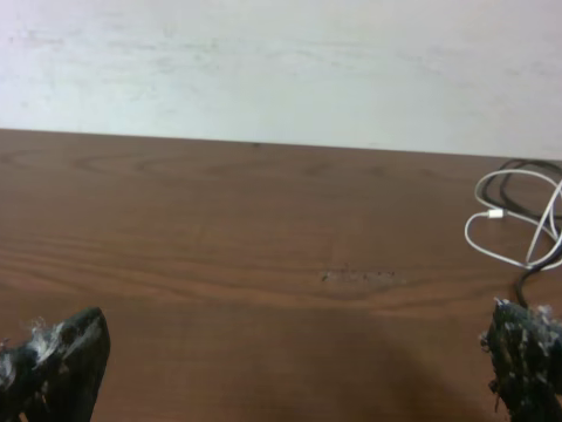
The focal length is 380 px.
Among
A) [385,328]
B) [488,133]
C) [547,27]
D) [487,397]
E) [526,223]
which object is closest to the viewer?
[487,397]

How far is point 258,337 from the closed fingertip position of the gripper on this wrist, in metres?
0.214

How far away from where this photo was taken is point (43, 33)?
56.2 centimetres

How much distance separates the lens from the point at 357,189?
1.638 feet

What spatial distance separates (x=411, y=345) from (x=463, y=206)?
0.791 feet

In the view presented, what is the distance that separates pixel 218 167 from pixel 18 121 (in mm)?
373

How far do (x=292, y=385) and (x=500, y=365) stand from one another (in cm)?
20.0

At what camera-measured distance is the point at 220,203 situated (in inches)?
18.24

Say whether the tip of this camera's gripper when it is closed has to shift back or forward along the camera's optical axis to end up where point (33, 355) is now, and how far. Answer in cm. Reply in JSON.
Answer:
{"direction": "back", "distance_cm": 2.3}

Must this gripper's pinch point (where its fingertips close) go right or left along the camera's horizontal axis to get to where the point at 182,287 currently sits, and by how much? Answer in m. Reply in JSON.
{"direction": "left", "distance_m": 0.090}

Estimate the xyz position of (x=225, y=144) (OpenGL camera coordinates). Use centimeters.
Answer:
(-8.9, 10.6, -61.2)

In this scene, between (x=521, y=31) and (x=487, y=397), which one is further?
(x=521, y=31)

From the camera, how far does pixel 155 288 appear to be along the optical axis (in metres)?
0.341

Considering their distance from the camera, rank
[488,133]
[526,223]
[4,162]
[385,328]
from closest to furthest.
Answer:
[385,328]
[526,223]
[4,162]
[488,133]

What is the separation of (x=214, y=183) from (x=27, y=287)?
238 mm

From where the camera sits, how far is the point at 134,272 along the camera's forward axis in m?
0.358

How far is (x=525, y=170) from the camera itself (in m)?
0.557

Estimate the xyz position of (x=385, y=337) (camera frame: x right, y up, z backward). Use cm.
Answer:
(8.4, -10.0, -30.0)

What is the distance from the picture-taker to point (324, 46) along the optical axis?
0.538 m

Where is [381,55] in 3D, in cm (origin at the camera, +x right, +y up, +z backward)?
(14.4, 22.2, -53.8)

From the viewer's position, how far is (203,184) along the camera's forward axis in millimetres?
502

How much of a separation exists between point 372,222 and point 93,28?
48.3 cm

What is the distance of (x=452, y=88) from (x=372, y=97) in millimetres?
117

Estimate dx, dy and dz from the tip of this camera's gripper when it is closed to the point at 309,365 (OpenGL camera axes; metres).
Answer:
(0.019, -0.079, -0.184)

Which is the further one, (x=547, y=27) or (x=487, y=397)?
(x=547, y=27)

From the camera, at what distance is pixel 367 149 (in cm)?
60.8

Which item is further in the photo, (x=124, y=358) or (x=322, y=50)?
(x=322, y=50)
